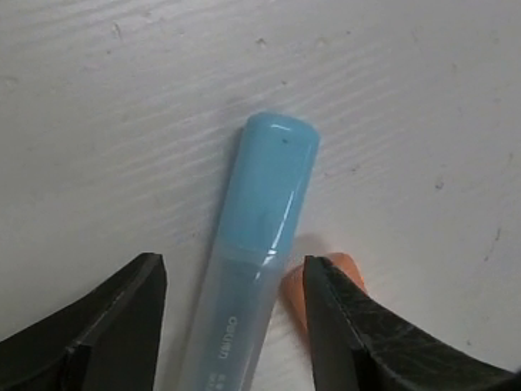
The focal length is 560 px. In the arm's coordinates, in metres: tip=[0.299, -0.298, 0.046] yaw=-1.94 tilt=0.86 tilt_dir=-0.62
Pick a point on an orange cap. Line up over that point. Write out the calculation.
Orange cap: pixel (293, 283)
Going straight down, the gripper lands at: (212, 251)
Error right in the image ≈ 0.027 m
Error up in the image ≈ -0.012 m
Image right, in the arm's axes = (cos(yaw), sin(yaw)) = (cos(-1.94), sin(-1.94)) = (-0.361, -0.933)
Image up, in the arm's axes = (-sin(yaw), cos(yaw)) = (0.933, -0.361)
Move = error right × image right + error up × image up = 0.027 × (-0.361, -0.933) + (-0.012) × (0.933, -0.361) = (-0.021, -0.021) m
New position = tip + move = (0.299, -0.298) + (-0.021, -0.021) = (0.278, -0.319) m
Length of the move = √((-0.021)² + (-0.021)²) = 0.030 m
Lined up already (within 0.02 m)? 0.030 ≥ 0.02, so no
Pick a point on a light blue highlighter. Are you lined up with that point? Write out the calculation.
Light blue highlighter: pixel (276, 154)
Going straight down, the gripper lands at: (212, 251)
Error right in the image ≈ 0.019 m
Error up in the image ≈ 0.030 m
Image right, in the arm's axes = (cos(yaw), sin(yaw)) = (cos(-1.94), sin(-1.94)) = (-0.361, -0.933)
Image up, in the arm's axes = (-sin(yaw), cos(yaw)) = (0.933, -0.361)
Move = error right × image right + error up × image up = 0.019 × (-0.361, -0.933) + 0.030 × (0.933, -0.361) = (0.021, -0.029) m
New position = tip + move = (0.299, -0.298) + (0.021, -0.029) = (0.320, -0.327) m
Length of the move = √(0.021² + (-0.029)²) = 0.036 m
Lined up (within 0.02 m)? 0.036 ≥ 0.02, so no
